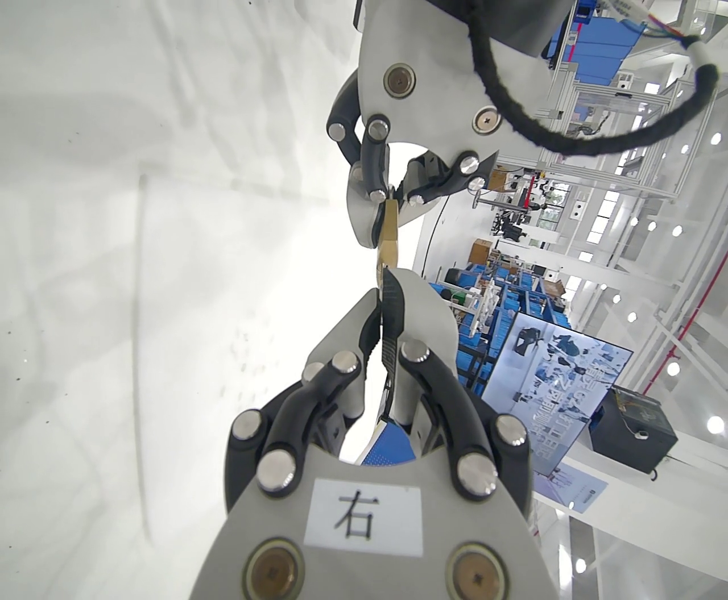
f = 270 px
[request] Check which of pixel 338,257 and pixel 107,55 is farther from the camera.
[reply] pixel 338,257
[request] Is pixel 125,383 or pixel 597,199 the nearer one?
[reply] pixel 125,383
[request] Quick check: how far is pixel 107,55 from pixel 603,75?
[reply] 5.5 m
[request] how far is it pixel 629,470 to pixel 338,257
[reply] 3.5 m
[request] Relative to the camera, is pixel 629,470 nearer than pixel 603,75? Write 1 for yes and 0 for no.
[reply] 1
[request] Work out how far pixel 125,383 is from pixel 597,199.
[reply] 6.8 m
